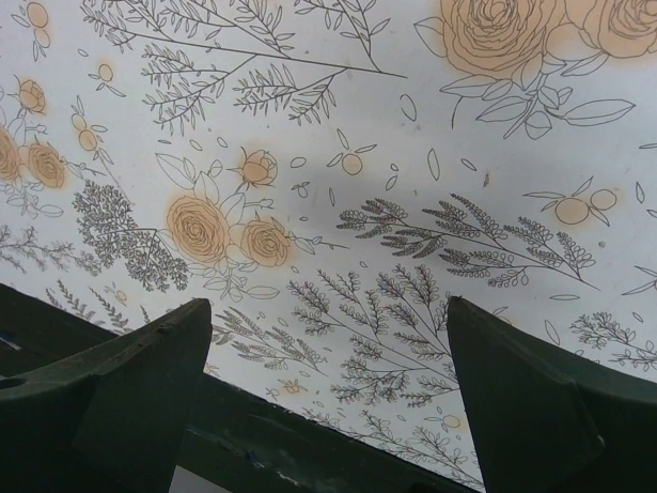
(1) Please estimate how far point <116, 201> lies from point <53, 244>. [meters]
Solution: 0.076 meters
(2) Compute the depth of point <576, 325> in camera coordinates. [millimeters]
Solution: 178 millimeters
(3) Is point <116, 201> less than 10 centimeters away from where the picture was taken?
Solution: no
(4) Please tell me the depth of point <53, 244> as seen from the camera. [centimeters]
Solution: 28.0 centimeters
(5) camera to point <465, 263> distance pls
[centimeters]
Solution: 18.4 centimeters
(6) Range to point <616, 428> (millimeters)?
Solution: 59 millimeters
